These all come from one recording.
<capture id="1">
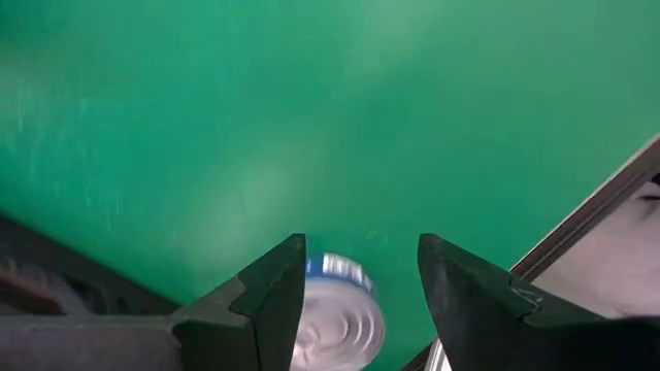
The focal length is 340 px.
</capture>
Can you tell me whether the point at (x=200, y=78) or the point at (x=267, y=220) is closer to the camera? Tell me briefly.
The closer one is the point at (x=200, y=78).
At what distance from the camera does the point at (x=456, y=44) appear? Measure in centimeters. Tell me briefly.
It's about 19 cm away.
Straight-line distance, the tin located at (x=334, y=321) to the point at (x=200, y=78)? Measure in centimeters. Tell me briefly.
My estimate is 17 cm.
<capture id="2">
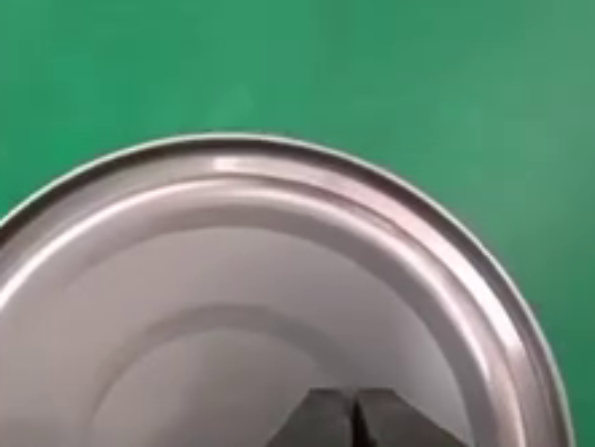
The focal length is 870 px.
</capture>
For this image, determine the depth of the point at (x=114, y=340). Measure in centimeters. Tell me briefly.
The point at (x=114, y=340) sits about 13 cm away.
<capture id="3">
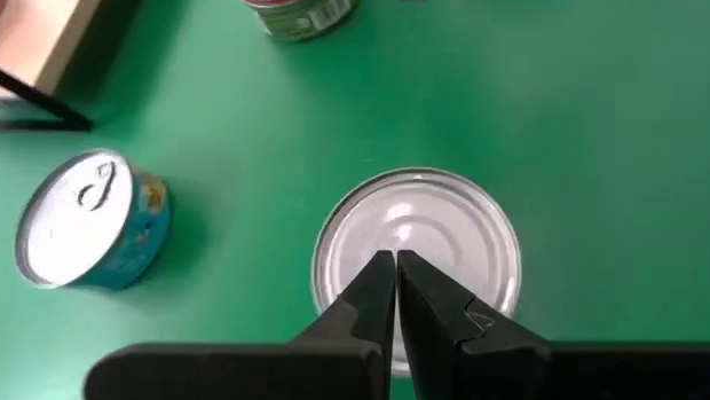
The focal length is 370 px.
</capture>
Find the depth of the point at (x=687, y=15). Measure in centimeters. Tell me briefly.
Approximately 18 cm.
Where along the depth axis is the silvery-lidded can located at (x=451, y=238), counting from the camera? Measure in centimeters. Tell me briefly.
Estimated at 14 cm.
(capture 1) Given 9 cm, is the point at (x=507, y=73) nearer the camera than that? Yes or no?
No.
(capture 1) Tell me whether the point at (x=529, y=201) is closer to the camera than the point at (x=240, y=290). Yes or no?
No.
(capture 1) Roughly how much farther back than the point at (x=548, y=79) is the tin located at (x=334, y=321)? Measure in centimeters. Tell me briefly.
Depth difference is 3 cm.
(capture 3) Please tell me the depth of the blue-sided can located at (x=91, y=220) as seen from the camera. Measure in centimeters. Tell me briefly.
22 cm.
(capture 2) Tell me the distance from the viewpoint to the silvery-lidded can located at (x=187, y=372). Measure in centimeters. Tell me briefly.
Maybe 13 cm.
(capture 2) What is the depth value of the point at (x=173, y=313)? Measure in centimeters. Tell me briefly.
Looks like 13 cm.
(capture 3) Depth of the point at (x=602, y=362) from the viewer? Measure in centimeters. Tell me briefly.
Looks like 3 cm.
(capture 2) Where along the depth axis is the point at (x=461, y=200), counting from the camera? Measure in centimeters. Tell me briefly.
The depth is 14 cm.
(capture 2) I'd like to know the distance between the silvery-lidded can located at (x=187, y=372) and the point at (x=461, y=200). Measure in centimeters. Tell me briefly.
I'd say 5 cm.
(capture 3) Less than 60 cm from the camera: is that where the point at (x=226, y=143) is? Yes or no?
Yes.
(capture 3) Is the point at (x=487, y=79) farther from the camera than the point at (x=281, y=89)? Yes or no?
No.
